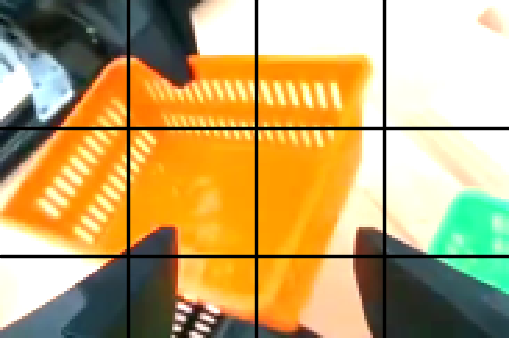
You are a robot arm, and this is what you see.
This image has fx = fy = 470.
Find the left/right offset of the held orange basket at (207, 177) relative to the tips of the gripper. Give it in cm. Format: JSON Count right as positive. {"right_cm": -2.0}
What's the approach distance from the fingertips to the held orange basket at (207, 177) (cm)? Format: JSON {"answer_cm": 15.3}
